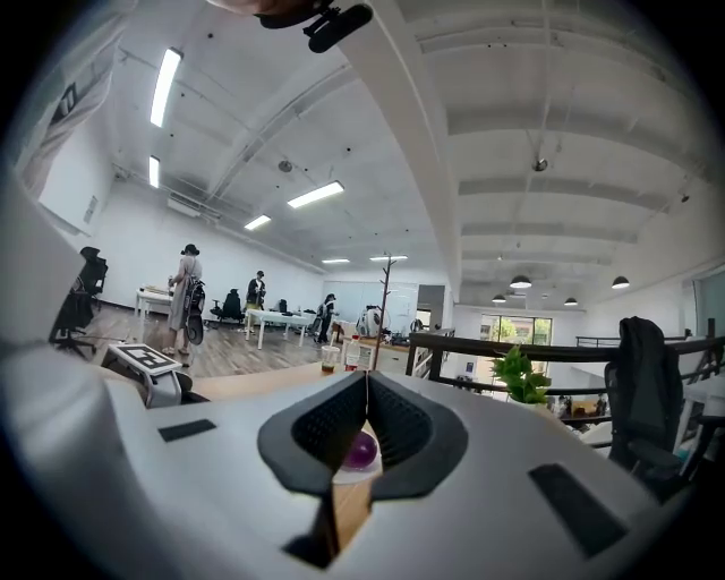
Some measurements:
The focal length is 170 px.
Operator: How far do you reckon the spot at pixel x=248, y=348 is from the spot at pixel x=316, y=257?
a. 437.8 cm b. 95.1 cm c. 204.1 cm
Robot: a. 437.8 cm
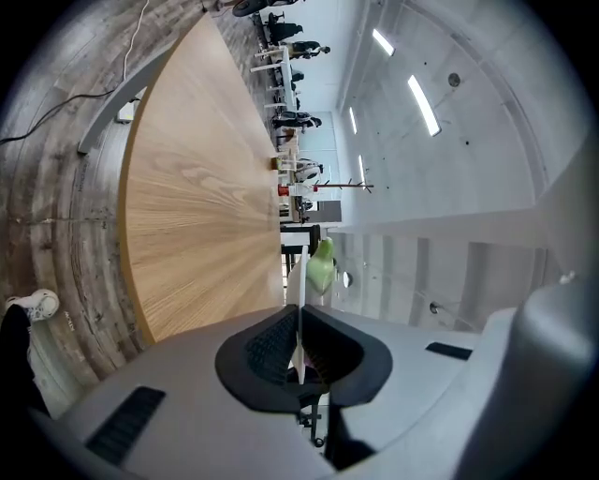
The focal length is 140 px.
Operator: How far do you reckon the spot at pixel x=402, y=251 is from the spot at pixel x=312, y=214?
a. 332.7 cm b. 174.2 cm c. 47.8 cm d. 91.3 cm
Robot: a. 332.7 cm
